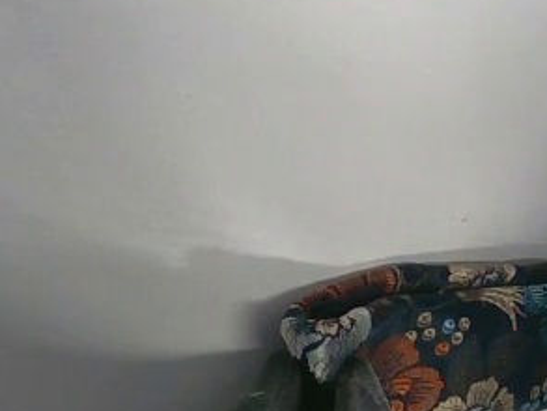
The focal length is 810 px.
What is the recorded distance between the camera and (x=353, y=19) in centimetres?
13.6

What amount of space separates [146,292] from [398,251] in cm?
5.2

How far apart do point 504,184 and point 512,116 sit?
14 millimetres

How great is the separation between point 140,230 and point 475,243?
0.249ft

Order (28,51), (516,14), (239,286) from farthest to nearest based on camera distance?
(516,14) → (239,286) → (28,51)

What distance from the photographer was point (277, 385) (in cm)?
12.2

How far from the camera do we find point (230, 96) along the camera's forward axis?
0.13 metres

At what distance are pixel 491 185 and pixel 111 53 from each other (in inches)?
3.37

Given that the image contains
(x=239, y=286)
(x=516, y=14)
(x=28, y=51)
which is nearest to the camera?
(x=28, y=51)

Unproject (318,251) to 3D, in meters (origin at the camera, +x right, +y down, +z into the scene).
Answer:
(0.008, 0.008, 0.144)

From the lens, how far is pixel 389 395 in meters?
0.15

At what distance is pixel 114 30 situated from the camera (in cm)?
11.5

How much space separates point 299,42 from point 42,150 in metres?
0.04

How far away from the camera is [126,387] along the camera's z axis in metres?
0.13

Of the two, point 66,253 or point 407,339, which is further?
point 407,339

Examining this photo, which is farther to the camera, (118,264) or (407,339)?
(407,339)

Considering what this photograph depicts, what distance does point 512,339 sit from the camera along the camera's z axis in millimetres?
163

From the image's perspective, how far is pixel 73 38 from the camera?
11.2 centimetres

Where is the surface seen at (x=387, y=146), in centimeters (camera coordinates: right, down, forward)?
(2.1, -1.0, 14.7)

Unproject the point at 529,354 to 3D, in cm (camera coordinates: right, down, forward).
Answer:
(5.4, 3.1, 16.6)

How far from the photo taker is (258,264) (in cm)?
13.7
